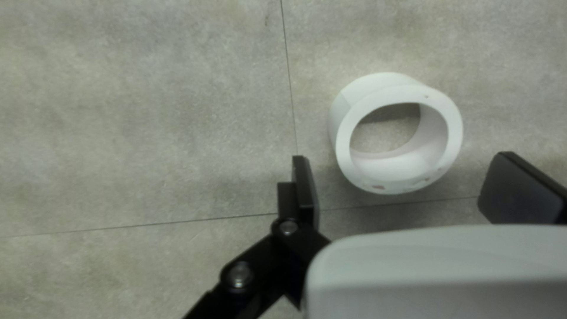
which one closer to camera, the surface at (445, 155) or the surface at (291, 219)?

The surface at (291, 219)

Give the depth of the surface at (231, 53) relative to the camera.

18.4 cm

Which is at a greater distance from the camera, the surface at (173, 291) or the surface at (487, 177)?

The surface at (173, 291)

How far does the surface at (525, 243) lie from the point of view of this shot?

7.8 cm

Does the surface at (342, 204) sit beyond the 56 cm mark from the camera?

No

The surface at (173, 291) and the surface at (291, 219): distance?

20.3 cm

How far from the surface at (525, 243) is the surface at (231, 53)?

16.1 cm

